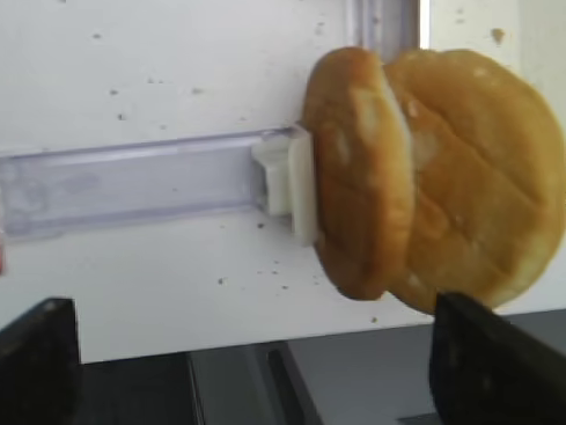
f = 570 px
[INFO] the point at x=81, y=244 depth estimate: 24.7 centimeters
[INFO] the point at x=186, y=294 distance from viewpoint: 25.9 centimeters
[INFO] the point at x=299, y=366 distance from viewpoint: 57.2 centimeters
